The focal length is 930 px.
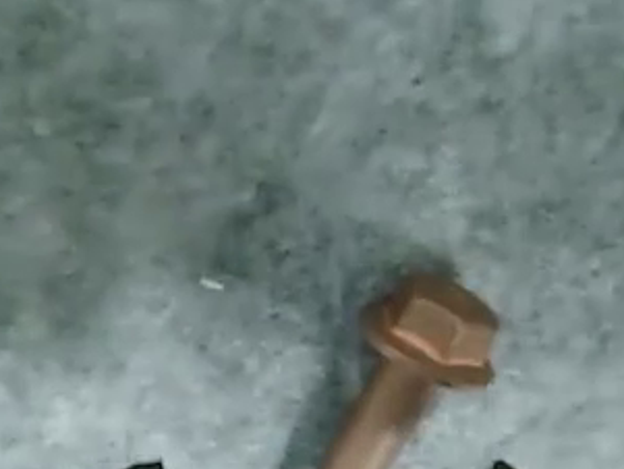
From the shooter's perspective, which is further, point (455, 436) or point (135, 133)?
point (455, 436)

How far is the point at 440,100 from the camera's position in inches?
5.27

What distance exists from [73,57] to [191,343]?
4.5 centimetres

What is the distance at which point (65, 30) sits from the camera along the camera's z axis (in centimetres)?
12.5

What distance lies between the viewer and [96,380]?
0.463 ft

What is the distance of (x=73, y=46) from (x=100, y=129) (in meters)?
0.011

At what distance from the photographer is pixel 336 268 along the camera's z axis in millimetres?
140

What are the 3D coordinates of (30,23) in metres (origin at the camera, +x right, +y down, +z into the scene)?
(-0.037, -0.028, 0.124)

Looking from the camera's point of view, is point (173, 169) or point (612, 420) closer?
point (173, 169)

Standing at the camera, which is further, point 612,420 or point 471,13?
point 612,420

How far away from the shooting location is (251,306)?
0.140m

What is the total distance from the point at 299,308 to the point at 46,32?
0.053 meters

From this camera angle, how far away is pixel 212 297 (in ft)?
0.456

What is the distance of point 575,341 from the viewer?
0.485 ft

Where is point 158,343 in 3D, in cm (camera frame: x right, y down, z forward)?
(-2.3, 1.6, 14.0)

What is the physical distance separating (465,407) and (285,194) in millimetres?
46

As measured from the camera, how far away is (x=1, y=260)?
134 millimetres
